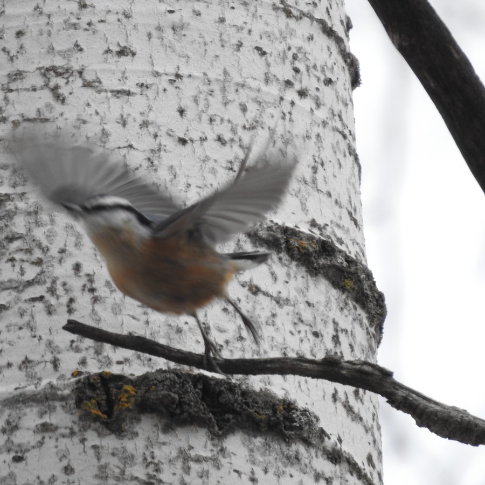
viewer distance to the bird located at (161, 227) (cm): 53
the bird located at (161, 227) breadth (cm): 10
